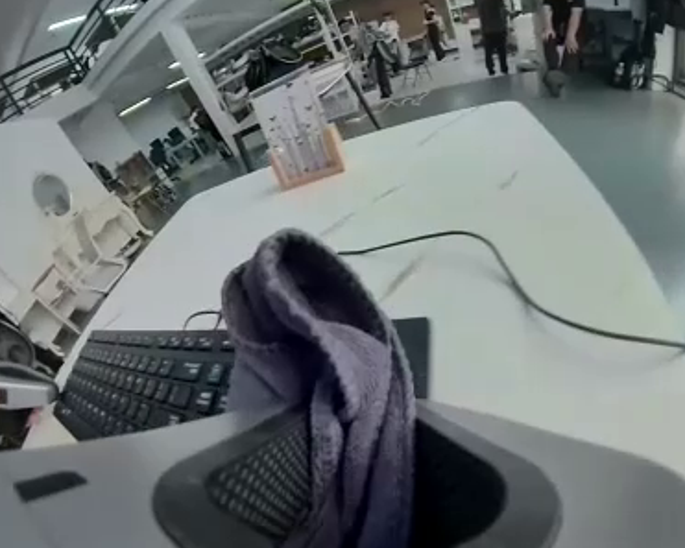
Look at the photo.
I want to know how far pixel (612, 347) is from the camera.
0.10 meters
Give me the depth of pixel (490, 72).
3.39 meters
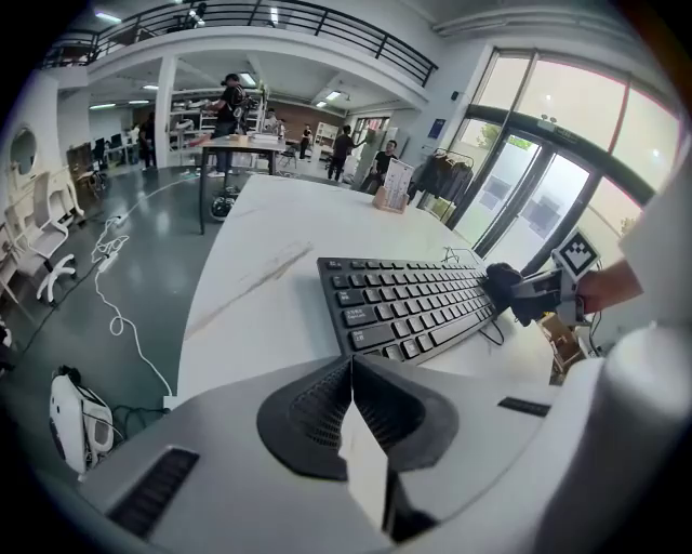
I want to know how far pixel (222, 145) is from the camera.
0.78 meters
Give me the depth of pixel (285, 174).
2.87 meters
